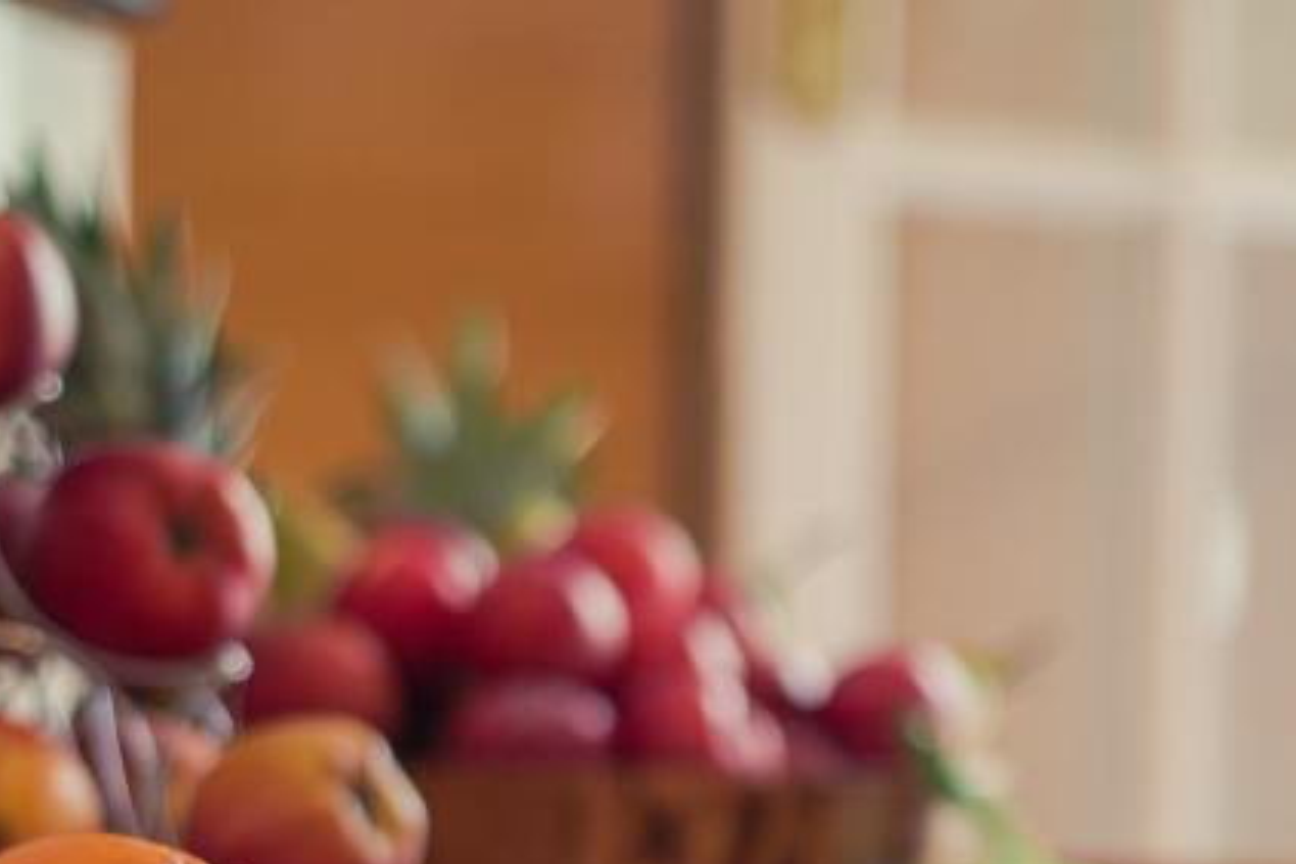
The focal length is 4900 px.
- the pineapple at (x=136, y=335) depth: 165 centimeters
